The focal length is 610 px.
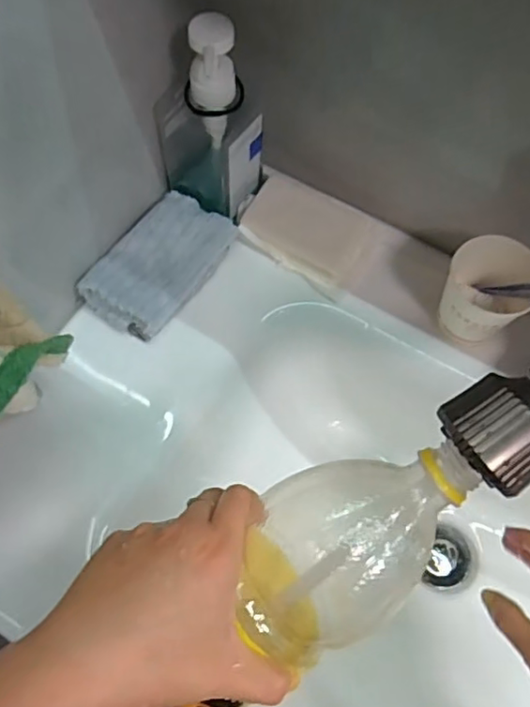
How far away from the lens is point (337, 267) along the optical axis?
1.869ft

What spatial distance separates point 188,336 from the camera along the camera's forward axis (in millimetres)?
549

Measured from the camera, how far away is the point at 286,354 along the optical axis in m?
0.594

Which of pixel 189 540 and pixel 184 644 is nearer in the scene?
pixel 184 644

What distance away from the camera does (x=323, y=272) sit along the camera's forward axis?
1.862ft

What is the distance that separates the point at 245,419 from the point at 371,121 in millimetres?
318

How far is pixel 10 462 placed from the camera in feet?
1.605

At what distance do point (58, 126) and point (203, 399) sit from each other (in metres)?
0.254

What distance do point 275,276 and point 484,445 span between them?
13.33 inches

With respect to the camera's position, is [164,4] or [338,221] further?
[338,221]

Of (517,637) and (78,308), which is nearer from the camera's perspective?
(517,637)

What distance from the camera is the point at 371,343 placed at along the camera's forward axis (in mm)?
576

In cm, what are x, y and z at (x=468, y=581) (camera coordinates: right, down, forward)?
(20.2, 22.6, 60.7)

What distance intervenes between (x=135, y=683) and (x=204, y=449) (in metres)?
0.307

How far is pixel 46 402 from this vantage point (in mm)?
507

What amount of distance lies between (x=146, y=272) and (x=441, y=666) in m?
0.441

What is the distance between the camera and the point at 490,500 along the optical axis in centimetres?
62.3

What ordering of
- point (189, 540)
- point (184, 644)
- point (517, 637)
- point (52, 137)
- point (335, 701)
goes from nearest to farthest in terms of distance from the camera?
point (184, 644) < point (189, 540) < point (517, 637) < point (52, 137) < point (335, 701)

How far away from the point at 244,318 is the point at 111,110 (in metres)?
0.218

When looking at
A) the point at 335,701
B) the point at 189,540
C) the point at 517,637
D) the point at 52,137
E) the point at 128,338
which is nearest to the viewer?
the point at 189,540

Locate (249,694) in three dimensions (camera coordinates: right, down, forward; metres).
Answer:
(-0.007, 0.153, 0.275)

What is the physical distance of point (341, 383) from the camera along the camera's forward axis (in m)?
0.598

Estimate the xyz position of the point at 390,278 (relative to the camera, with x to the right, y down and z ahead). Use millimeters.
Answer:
(118, -70, 572)
